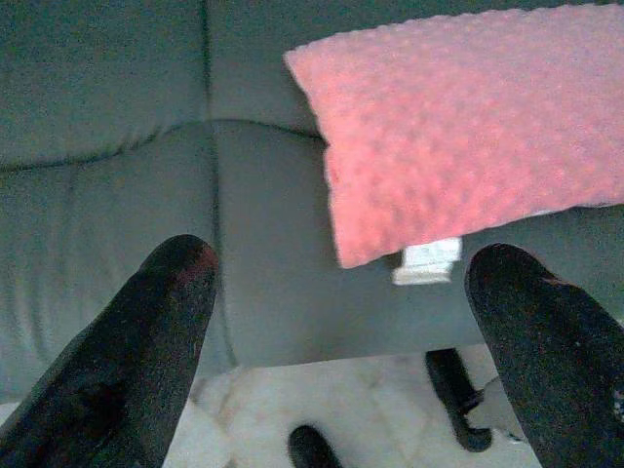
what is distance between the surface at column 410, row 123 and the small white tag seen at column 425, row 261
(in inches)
4.1 in.
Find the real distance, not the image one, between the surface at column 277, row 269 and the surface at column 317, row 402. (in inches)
18.2 in.
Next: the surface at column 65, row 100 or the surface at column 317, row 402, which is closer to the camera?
The surface at column 65, row 100.
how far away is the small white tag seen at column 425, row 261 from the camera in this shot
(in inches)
11.4 in.
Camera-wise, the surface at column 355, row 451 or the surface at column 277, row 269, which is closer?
The surface at column 277, row 269.
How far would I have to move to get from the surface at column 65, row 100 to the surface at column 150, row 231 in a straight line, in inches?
6.3 in.
